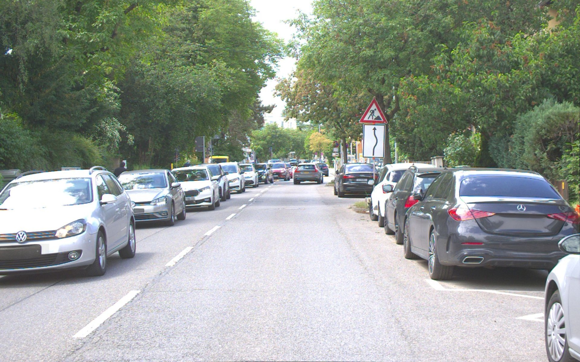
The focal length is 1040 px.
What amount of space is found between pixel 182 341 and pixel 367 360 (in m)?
1.67

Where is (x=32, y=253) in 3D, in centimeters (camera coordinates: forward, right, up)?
(1344, -332, -98)

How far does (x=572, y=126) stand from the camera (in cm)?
2257

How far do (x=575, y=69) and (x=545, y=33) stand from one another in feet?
12.4

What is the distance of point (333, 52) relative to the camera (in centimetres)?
2942

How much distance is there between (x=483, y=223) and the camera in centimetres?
1223

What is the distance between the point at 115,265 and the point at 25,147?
18.3m

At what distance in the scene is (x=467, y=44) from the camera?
28.4 m

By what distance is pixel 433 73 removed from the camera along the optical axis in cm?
3113

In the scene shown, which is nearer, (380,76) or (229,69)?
(380,76)

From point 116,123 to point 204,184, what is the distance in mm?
24042

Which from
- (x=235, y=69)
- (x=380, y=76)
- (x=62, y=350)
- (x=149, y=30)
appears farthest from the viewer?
(x=235, y=69)

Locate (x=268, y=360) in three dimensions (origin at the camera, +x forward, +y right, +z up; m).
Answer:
(7.95, -0.15, -1.40)

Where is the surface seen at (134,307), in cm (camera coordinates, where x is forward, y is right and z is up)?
(1080, -160, -135)

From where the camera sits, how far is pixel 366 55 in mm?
29115

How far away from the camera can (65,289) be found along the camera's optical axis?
12942 millimetres

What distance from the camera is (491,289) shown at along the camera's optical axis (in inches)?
494

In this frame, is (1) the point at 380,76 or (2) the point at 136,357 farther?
(1) the point at 380,76

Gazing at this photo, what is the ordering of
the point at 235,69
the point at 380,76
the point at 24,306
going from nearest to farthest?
the point at 24,306 → the point at 380,76 → the point at 235,69

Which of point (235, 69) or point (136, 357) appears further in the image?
point (235, 69)

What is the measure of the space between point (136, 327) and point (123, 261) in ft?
22.4

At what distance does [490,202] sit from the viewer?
40.3 feet

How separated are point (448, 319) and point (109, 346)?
339cm
